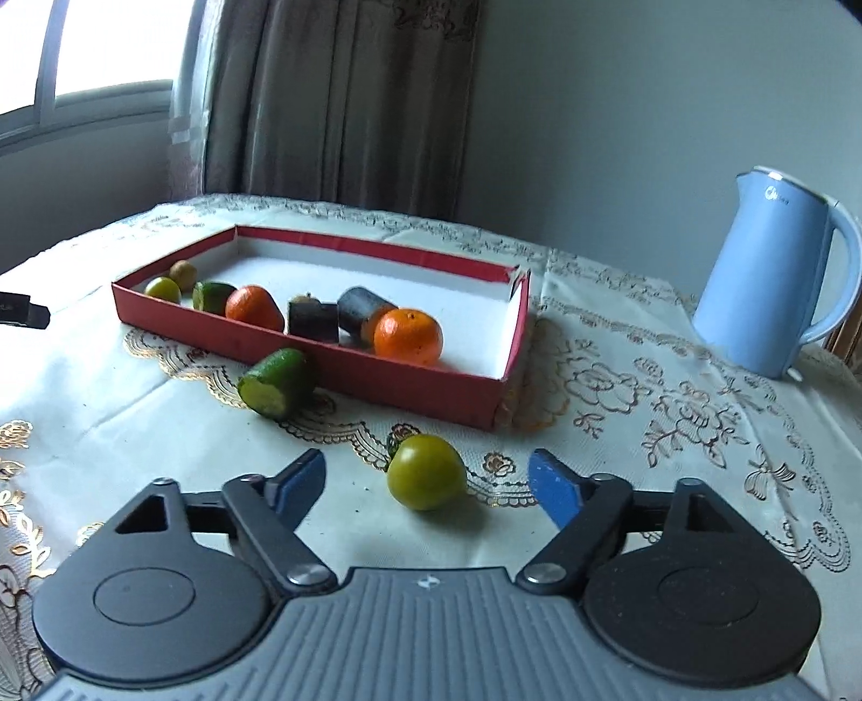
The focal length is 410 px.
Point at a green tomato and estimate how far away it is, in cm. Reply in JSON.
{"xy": [426, 475], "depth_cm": 16.1}
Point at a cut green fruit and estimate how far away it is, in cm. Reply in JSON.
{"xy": [276, 387], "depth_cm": 19.5}
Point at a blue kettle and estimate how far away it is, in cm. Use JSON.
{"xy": [758, 300], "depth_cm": 33.1}
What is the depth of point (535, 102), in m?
1.00
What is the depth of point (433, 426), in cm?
22.1
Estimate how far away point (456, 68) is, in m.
1.06
